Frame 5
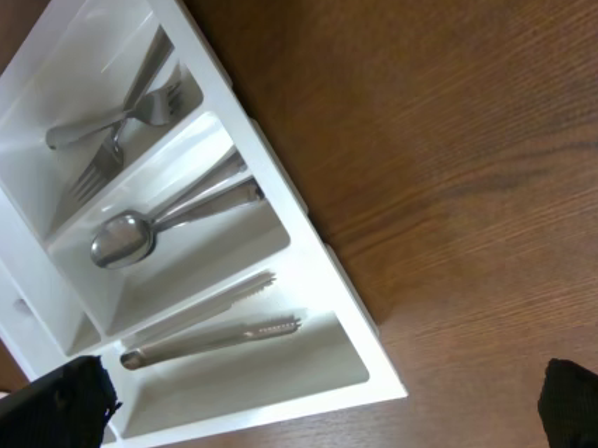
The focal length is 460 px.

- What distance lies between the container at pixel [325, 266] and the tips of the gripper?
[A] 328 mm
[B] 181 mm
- B
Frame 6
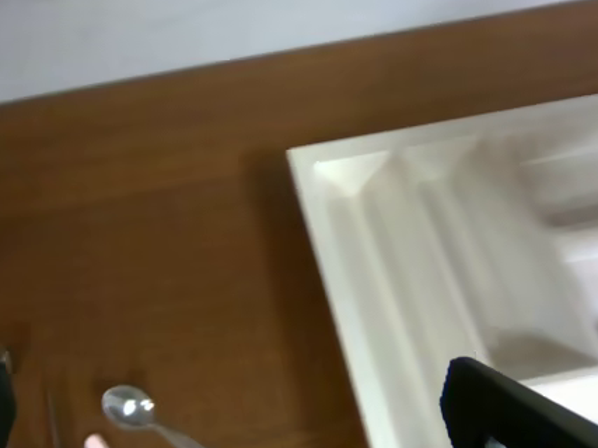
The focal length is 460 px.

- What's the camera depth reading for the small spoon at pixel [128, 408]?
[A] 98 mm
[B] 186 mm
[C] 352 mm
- C
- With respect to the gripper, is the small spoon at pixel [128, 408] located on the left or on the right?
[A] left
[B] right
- A
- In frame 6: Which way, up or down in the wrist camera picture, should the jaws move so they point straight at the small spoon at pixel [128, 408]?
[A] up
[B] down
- B
